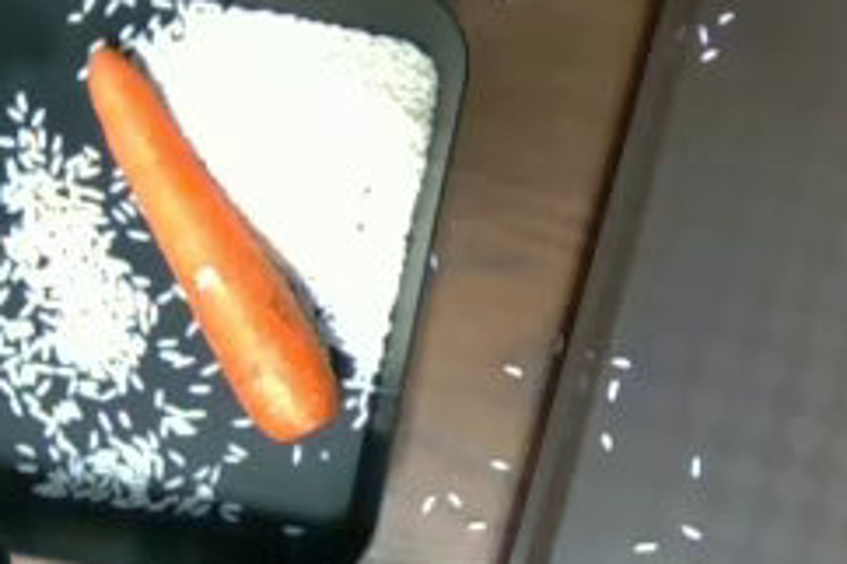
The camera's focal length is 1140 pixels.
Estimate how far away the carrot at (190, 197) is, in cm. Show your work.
Physical size ≈ 13.6 cm
Edge pixels: (117, 55), (310, 432)
Apparent size = √((310 - 117)² + (432 - 55)²) = 424 px
Depth = focal length × physical size / apparent size = 1140 × 13.6 / 424 = 36.6 cm
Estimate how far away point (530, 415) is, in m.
0.378
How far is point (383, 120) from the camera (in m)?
0.382
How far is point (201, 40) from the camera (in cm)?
37.9
